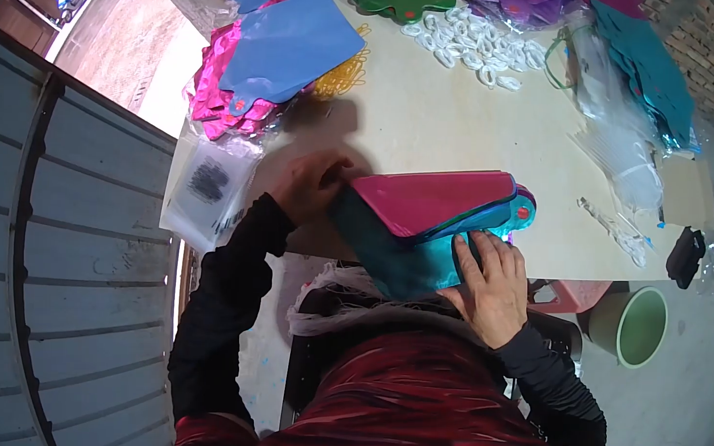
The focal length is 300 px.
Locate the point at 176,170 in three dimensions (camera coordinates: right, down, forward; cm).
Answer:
(-31.4, -8.7, 44.5)

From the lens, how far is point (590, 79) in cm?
31.1

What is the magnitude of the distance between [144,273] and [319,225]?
118.2 cm

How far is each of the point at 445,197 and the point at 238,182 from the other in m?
0.289

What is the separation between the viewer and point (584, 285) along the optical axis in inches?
23.33

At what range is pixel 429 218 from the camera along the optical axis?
1.102 feet

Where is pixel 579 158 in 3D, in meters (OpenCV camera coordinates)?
(0.318, -0.089, 0.333)

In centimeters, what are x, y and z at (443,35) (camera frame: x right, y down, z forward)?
(13.3, -29.4, 38.6)

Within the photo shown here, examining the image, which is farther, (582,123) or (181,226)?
(181,226)

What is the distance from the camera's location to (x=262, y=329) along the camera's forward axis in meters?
1.291

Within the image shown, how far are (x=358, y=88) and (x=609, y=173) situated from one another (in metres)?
0.400

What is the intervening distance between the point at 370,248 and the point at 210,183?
267mm

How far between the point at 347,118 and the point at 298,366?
1.449 ft

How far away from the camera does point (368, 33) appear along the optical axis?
0.418 meters

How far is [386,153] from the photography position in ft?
1.264

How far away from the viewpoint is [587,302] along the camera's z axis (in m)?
0.587

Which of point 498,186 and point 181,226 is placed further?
point 181,226

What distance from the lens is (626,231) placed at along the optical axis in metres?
0.310

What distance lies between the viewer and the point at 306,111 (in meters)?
0.414

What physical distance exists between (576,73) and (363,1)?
376mm
